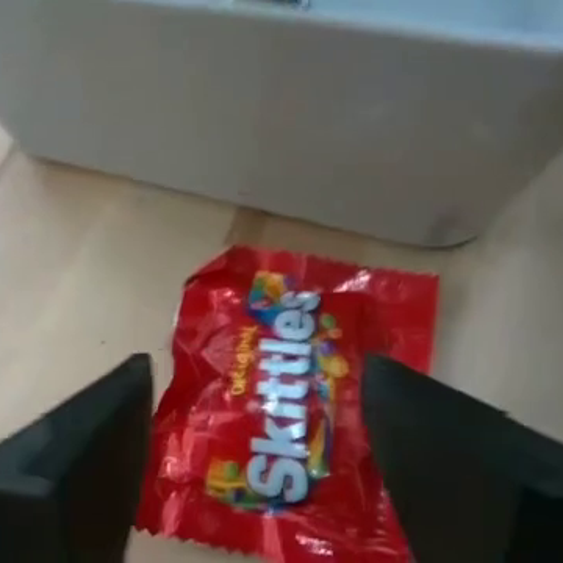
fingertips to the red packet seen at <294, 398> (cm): 2.9
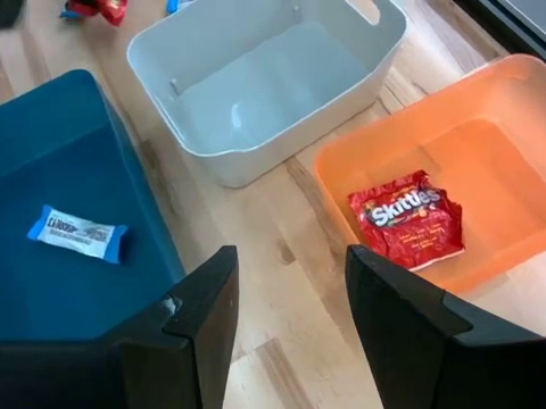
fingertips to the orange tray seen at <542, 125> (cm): 27.4
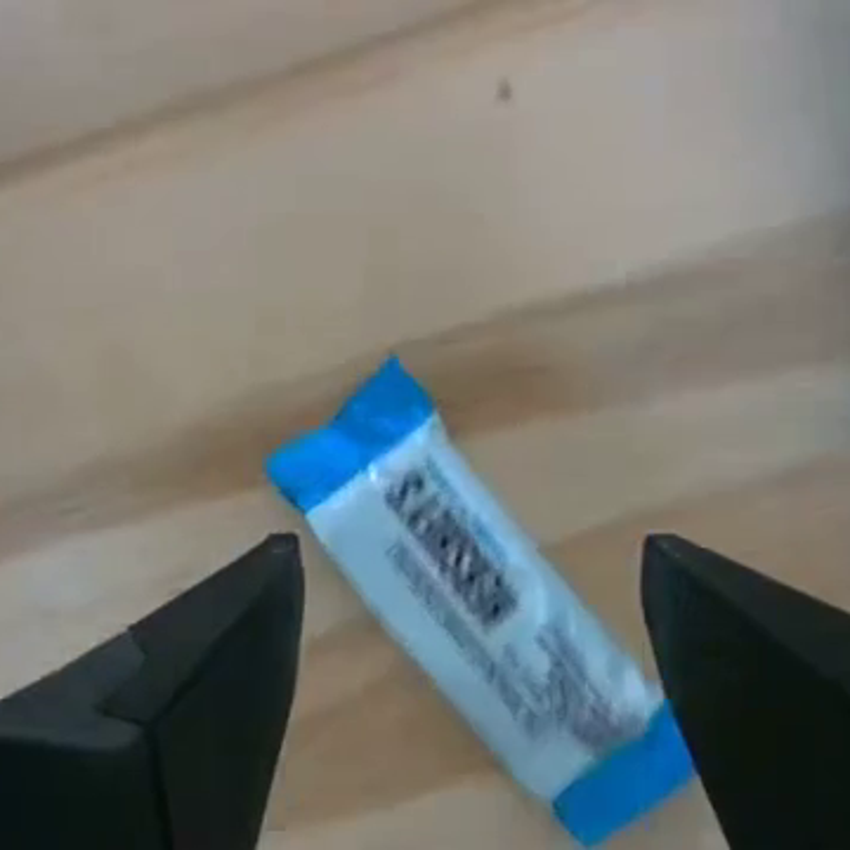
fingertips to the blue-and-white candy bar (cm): 3.6
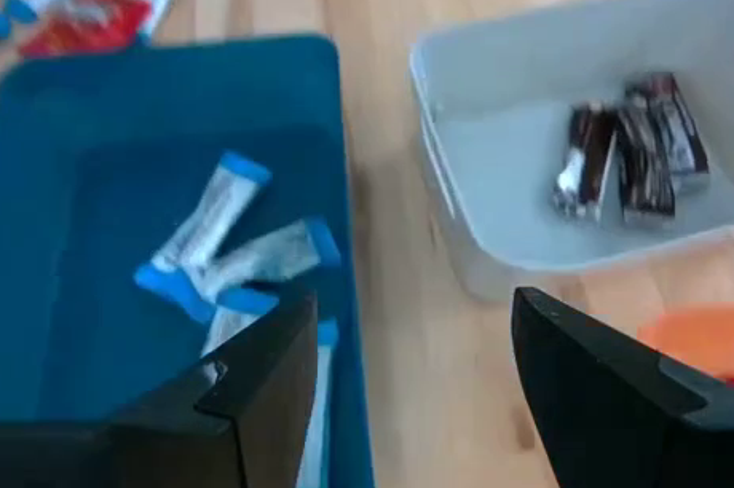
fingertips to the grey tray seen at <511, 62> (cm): 23.3
